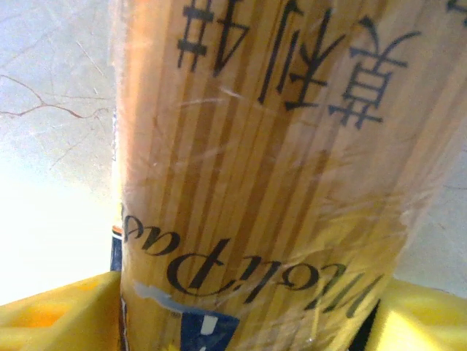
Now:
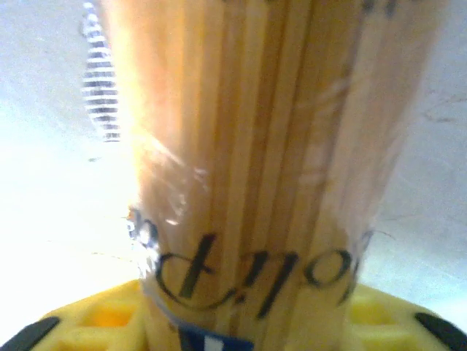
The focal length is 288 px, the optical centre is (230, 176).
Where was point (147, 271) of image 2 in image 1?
moved
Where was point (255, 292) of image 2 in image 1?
moved
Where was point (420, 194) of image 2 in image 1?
out of view
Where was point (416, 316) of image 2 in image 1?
on the gripper
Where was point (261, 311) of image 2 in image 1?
moved
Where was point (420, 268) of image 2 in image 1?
out of view
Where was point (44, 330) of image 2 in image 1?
on the gripper
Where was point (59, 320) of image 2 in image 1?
on the gripper
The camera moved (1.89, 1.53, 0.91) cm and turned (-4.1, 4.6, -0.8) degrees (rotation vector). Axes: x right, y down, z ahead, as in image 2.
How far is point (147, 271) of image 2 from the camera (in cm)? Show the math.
In image 1: it moved, so can't triangulate
Estimated depth: about 5.8 cm
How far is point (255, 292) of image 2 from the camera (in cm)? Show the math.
In image 1: it moved, so can't triangulate
Estimated depth: about 5.4 cm
